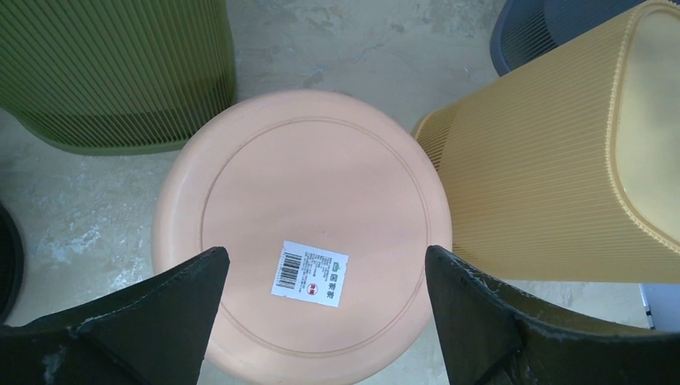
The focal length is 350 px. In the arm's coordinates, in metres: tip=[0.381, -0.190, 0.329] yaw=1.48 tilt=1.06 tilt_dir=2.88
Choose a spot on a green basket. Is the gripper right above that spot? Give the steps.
Green basket: at (116, 66)
Spot straight below the gripper: (299, 255)
Gap right in the image ≈ -0.130 m
Gap up in the image ≈ 0.136 m
Image right, in the arm's axes = (cos(yaw), sin(yaw)) = (cos(1.48), sin(1.48)) = (0.091, 0.996)
Image up, in the arm's axes = (-sin(yaw), cos(yaw)) = (-0.996, 0.091)
Move = gap right × image right + gap up × image up = -0.130 × (0.091, 0.996) + 0.136 × (-0.996, 0.091) = (-0.147, -0.117) m
Target = tip + move = (0.381, -0.190) + (-0.147, -0.117) = (0.234, -0.307) m
Distance to move = √((-0.147)² + (-0.117)²) = 0.188 m
Lined up (within 0.02 m)? 0.188 ≥ 0.02, so no
